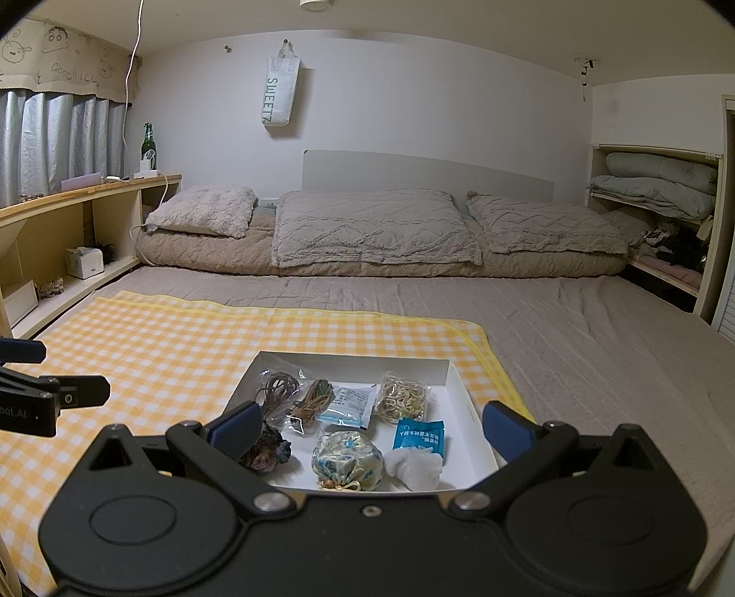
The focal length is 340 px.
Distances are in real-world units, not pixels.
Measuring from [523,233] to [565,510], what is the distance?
1.257 m

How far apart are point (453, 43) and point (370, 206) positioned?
865 mm

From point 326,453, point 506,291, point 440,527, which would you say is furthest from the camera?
point 506,291

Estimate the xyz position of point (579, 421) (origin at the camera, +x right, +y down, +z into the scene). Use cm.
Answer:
(32.4, 16.3, 45.5)

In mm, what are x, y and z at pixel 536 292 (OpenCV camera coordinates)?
(516, -84, 1005)

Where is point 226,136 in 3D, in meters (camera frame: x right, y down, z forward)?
(-0.622, -0.767, 1.187)

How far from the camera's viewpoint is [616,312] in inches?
34.46

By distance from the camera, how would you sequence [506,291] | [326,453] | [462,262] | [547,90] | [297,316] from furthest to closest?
[547,90] > [462,262] > [506,291] > [297,316] > [326,453]

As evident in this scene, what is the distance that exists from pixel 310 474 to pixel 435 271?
0.851m

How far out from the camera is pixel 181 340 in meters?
0.624

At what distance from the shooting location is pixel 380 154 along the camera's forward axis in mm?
1289

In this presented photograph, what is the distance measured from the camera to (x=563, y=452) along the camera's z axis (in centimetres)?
7.0

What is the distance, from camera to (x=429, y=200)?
47.97 inches

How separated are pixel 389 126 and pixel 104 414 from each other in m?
1.354

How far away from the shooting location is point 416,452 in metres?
0.348

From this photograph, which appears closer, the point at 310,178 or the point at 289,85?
the point at 289,85

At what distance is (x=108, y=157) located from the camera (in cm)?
99.7

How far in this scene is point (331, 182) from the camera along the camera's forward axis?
1.321 m

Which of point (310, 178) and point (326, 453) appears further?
point (310, 178)

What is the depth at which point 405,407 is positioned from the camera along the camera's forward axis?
44.6cm

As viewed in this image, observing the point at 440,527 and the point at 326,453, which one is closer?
the point at 440,527

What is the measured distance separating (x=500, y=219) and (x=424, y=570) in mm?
1301

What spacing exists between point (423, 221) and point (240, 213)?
2.095 feet
